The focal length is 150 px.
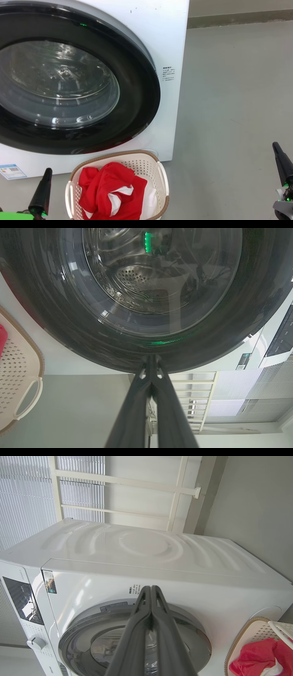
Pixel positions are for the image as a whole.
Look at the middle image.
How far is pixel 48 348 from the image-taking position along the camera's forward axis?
410 mm

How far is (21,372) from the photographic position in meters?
0.401

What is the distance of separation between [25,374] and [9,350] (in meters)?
0.076

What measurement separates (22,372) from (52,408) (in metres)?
0.310

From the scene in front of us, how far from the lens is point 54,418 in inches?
25.00

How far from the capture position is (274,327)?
0.319 meters

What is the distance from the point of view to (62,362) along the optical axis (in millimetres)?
446

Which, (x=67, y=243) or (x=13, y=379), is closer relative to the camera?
(x=67, y=243)

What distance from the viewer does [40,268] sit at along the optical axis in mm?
243

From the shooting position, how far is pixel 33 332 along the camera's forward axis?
37.5 cm

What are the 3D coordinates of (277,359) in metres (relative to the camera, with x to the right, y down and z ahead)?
(0.354, 0.058, 0.383)

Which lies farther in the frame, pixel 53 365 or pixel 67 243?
pixel 53 365

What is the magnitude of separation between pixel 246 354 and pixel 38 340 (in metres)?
0.544

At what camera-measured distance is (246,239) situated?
21.5 cm

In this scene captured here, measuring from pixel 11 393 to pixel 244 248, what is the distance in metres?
0.588

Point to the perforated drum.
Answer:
[132, 278]

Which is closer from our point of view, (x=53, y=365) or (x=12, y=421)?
(x=12, y=421)

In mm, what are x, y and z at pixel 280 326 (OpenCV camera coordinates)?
(301, -26, 316)
